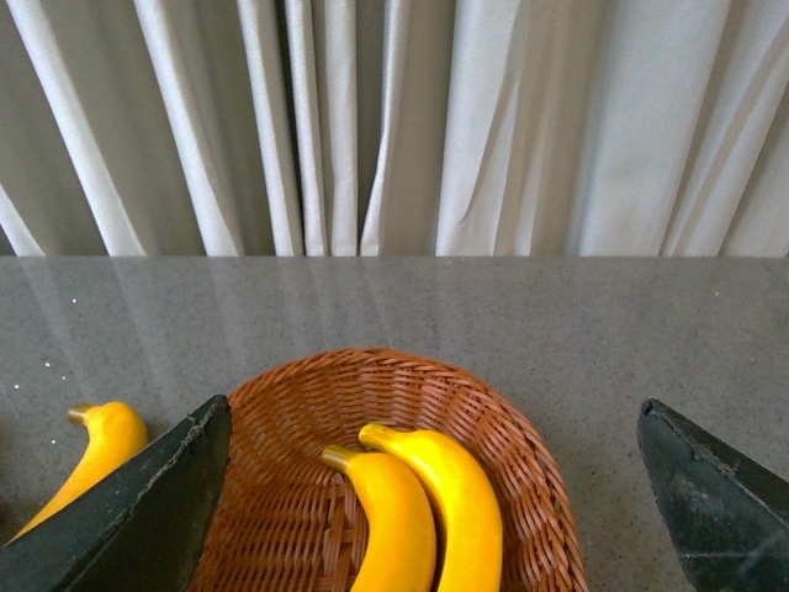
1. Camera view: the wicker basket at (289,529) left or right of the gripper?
Left.
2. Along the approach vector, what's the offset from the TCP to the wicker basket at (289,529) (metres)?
Around 0.126 m forward.
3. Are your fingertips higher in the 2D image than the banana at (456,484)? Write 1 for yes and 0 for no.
1.
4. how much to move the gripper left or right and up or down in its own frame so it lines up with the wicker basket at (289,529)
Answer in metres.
It's 0.078 m left and 0.220 m down.
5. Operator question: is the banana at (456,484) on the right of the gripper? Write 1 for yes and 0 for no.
1
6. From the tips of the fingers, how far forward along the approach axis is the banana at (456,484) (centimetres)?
About 12.8 cm.
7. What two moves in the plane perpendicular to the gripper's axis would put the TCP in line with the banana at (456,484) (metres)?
You'd move 0.029 m right and 0.177 m down.
